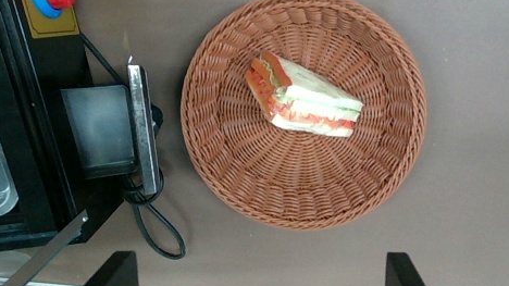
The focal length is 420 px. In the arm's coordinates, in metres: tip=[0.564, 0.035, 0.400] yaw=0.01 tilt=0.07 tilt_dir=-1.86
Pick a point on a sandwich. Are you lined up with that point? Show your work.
Sandwich: at (303, 99)
Going straight down, the gripper lands at: (288, 113)
Gap right in the image ≈ 0.016 m
Gap up in the image ≈ 0.014 m
Image right, in the arm's axes = (cos(yaw), sin(yaw)) = (cos(0.01), sin(0.01)) = (1.000, 0.010)
Image up, in the arm's axes = (-sin(yaw), cos(yaw)) = (-0.010, 1.000)
Move = gap right · image right + gap up · image up = 0.016 · (1.000, 0.010) + 0.014 · (-0.010, 1.000) = (0.016, 0.014) m
Target = tip + move = (0.564, 0.035) + (0.016, 0.014) = (0.580, 0.049) m
Distance to move = √(0.016² + 0.014²) = 0.021 m
Lined up (within 0.02 m)? 0.021 ≥ 0.02, so no
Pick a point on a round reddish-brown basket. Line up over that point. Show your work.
Round reddish-brown basket: at (303, 184)
Going straight down, the gripper lands at: (288, 113)
Gap right in the image ≈ 0.016 m
Gap up in the image ≈ -0.122 m
Image right, in the arm's axes = (cos(yaw), sin(yaw)) = (cos(0.01), sin(0.01)) = (1.000, 0.010)
Image up, in the arm's axes = (-sin(yaw), cos(yaw)) = (-0.010, 1.000)
Move = gap right · image right + gap up · image up = 0.016 · (1.000, 0.010) + (-0.122) · (-0.010, 1.000) = (0.017, -0.122) m
Target = tip + move = (0.564, 0.035) + (0.017, -0.122) = (0.581, -0.087) m
Distance to move = √(0.017² + (-0.122)²) = 0.123 m
Lined up already (within 0.02 m)? 0.123 ≥ 0.02, so no
